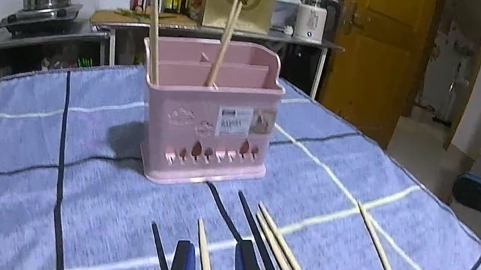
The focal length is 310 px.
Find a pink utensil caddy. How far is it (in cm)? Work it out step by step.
Pixel: (203, 133)
Opposite edges: (148, 109), (276, 114)
Size in pixels = sqrt((276 - 148)^2 + (114 - 109)^2) = 128 px
Real size: about 13.6 cm
Distance = focal length * real size / size in pixels = 310 * 13.6 / 128 = 32.9 cm
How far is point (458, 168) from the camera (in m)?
2.20
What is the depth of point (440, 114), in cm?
326.3
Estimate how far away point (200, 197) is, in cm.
31.9
